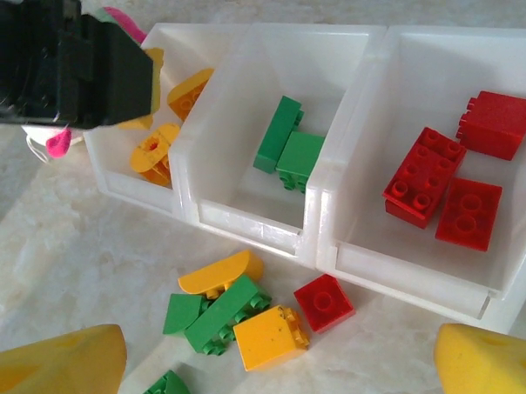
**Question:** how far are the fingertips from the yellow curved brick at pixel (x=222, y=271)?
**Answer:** 178 millimeters

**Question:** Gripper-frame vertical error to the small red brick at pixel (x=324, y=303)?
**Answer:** 90 millimeters down

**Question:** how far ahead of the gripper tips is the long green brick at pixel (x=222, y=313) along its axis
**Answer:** 125 millimeters

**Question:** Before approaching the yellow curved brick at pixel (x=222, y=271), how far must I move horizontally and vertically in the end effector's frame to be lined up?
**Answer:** 44 millimeters to the left; 84 millimeters down

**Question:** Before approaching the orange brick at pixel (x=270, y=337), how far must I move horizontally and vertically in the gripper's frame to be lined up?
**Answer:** 6 millimeters to the left; 105 millimeters down

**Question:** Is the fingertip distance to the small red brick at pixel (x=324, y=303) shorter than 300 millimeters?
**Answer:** yes

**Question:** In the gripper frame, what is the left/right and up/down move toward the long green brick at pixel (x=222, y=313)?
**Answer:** 41 millimeters to the left; 104 millimeters down

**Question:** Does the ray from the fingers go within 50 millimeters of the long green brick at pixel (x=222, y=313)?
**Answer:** no

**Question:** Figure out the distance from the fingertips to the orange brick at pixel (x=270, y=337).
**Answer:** 148 millimeters

